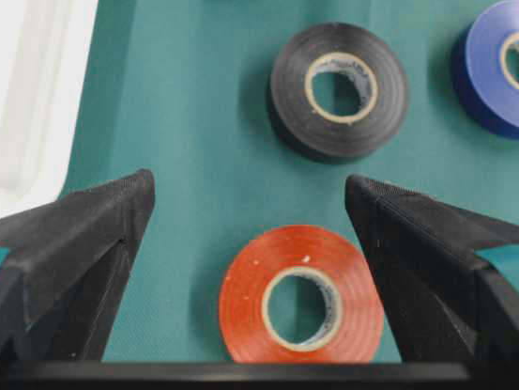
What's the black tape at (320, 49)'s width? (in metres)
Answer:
0.069 metres
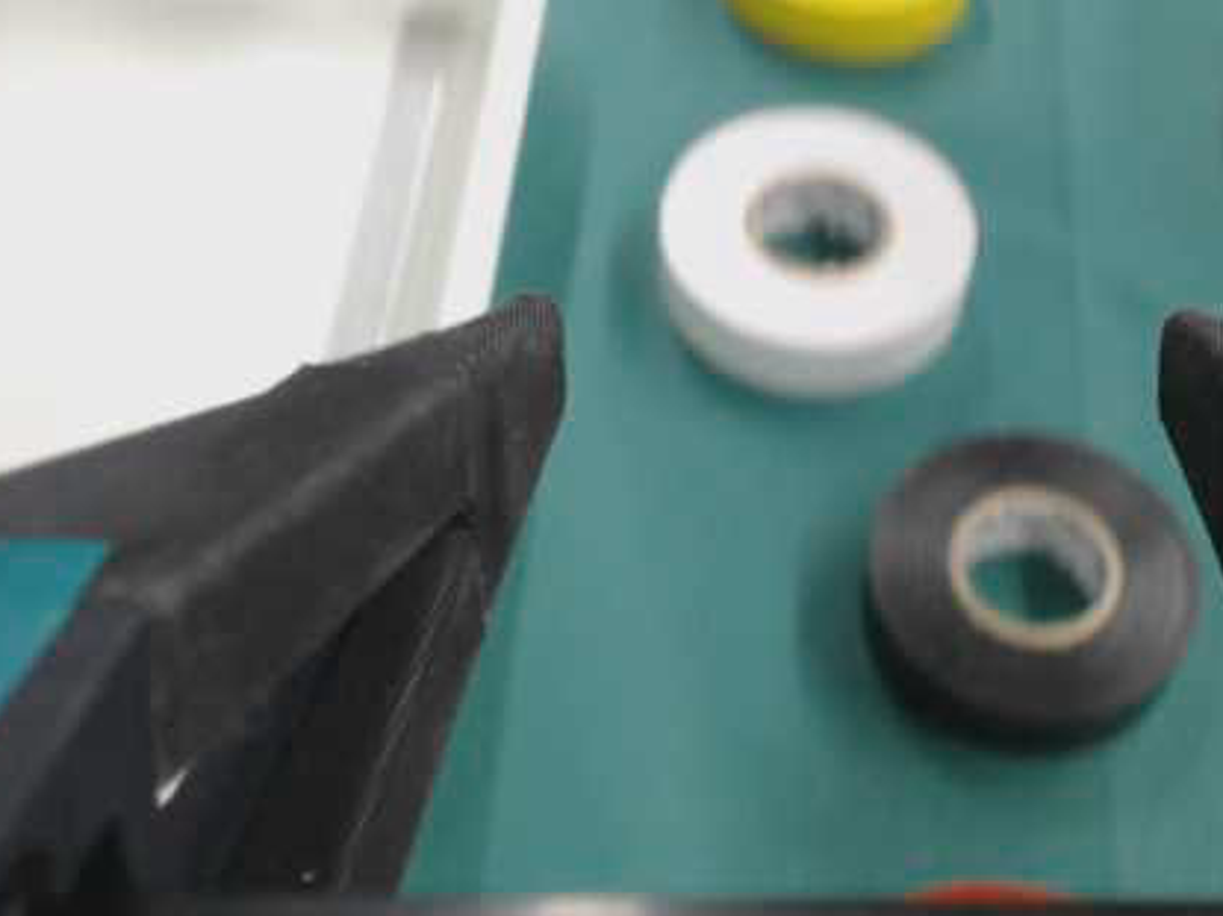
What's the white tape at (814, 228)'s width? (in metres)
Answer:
0.074 metres
